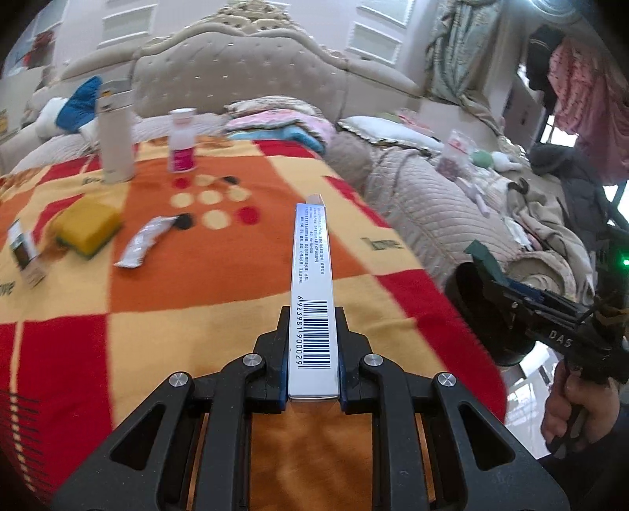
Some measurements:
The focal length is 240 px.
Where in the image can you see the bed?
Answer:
(432, 212)
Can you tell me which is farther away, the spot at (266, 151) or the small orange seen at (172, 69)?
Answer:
No small orange in view, so I can't say.
